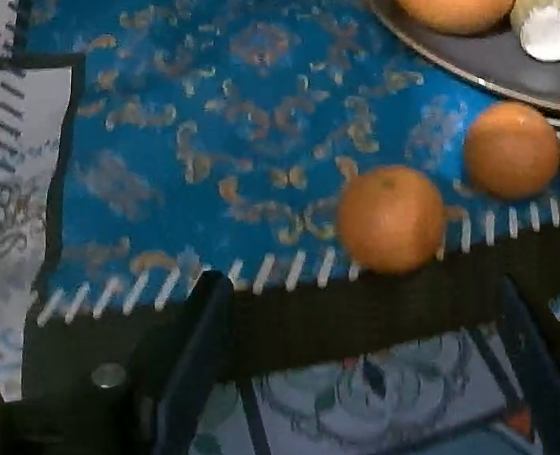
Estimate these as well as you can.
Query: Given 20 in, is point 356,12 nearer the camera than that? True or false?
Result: true
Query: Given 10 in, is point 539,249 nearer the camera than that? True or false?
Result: true
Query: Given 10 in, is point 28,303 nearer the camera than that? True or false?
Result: true
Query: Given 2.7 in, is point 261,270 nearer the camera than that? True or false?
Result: false
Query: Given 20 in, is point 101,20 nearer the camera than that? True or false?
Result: true
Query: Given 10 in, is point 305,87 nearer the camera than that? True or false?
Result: true
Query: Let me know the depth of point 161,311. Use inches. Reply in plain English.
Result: The camera's distance to point 161,311 comes out to 5.5 in.
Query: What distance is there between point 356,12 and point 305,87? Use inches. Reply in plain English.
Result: The distance separating point 356,12 and point 305,87 is roughly 2.6 in.
